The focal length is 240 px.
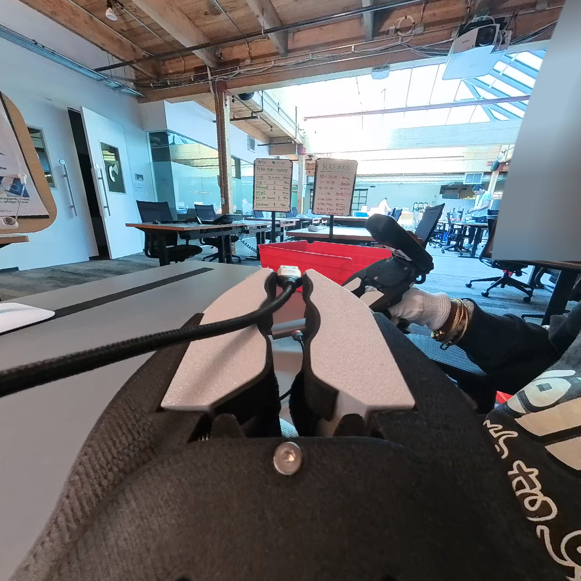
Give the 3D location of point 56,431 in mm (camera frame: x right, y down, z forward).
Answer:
(-200, 120, 208)

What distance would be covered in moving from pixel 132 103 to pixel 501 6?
5843 mm

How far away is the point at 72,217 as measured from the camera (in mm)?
4011

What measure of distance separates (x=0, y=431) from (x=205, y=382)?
27.7 cm

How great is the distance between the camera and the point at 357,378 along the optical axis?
0.228 feet

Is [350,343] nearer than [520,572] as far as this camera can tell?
No

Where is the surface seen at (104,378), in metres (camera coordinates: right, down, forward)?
(-0.210, 0.099, 0.276)

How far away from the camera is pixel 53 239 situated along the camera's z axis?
381.8cm

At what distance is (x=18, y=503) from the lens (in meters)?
0.157

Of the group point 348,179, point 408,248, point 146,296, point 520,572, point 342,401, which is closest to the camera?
point 520,572

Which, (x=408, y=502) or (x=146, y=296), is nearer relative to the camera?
(x=408, y=502)

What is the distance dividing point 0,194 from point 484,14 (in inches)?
185.79

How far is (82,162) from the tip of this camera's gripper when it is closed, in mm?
5646

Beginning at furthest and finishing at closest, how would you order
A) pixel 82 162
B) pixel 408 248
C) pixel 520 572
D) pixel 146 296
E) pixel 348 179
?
pixel 82 162, pixel 348 179, pixel 146 296, pixel 408 248, pixel 520 572

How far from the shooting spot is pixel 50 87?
356.4cm

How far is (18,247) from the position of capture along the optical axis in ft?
11.389

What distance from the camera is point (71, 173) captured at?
3945 millimetres

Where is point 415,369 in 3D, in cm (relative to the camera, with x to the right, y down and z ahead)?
(3.7, 2.3, 7.2)

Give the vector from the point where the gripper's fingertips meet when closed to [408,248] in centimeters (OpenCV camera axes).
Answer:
(15.8, -4.7, 18.3)

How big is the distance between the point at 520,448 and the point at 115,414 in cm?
27.0

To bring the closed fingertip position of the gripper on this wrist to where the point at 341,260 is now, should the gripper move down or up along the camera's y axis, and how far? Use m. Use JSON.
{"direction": "up", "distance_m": 0.051}

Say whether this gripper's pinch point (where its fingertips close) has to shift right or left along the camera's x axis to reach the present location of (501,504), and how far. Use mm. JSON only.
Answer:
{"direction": "right", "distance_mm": 41}

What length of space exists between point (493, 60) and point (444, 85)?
2206 mm

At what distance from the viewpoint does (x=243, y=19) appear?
11.225 ft

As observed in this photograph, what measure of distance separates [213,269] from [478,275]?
14.381 ft

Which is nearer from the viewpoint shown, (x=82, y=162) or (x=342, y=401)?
(x=342, y=401)

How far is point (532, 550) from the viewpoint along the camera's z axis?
0.041m
